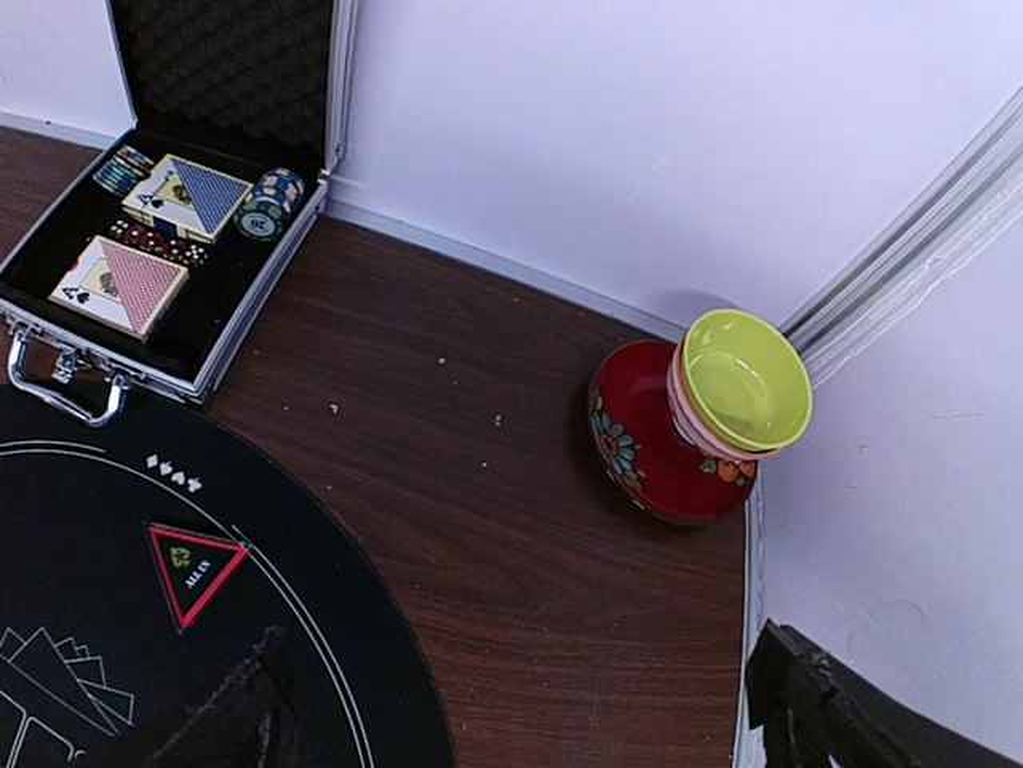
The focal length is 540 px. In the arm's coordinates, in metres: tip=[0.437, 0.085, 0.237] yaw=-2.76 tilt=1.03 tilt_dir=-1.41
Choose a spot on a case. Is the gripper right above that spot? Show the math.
Case: pixel (235, 84)
Going straight down, the gripper lands at: (399, 683)
Error right in the image ≈ -0.187 m
Error up in the image ≈ 0.367 m
Image right, in the arm's axes = (cos(yaw), sin(yaw)) = (cos(-2.76), sin(-2.76)) = (-0.928, -0.372)
Image up, in the arm's axes = (-sin(yaw), cos(yaw)) = (0.372, -0.928)
Move = error right × image right + error up × image up = -0.187 × (-0.928, -0.372) + 0.367 × (0.372, -0.928) = (0.310, -0.271) m
Target = tip + move = (0.437, 0.085) + (0.310, -0.271) = (0.747, -0.186) m
Distance to move = √(0.310² + (-0.271)²) = 0.412 m
Lined up (within 0.02 m)? 0.412 ≥ 0.02, so no
